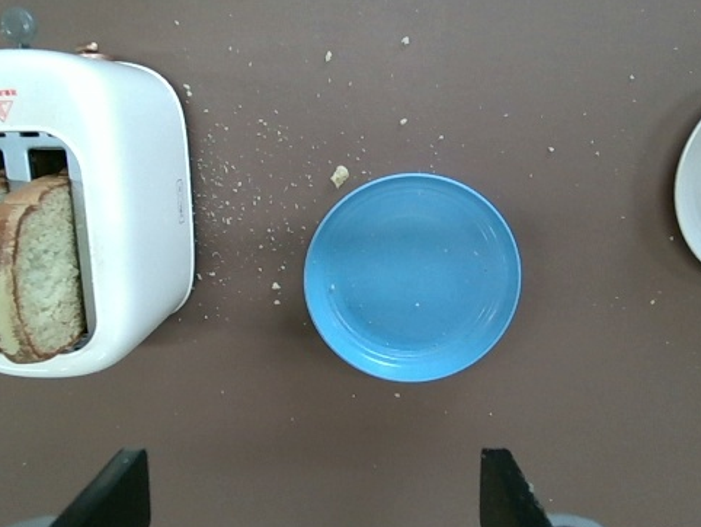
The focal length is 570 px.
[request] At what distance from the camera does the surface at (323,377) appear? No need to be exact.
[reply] Roughly 57 centimetres.
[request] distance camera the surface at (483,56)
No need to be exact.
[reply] The depth is 49 centimetres.
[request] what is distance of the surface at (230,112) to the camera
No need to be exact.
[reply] 50 centimetres from the camera.
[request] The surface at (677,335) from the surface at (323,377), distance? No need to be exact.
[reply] Just about 35 centimetres.
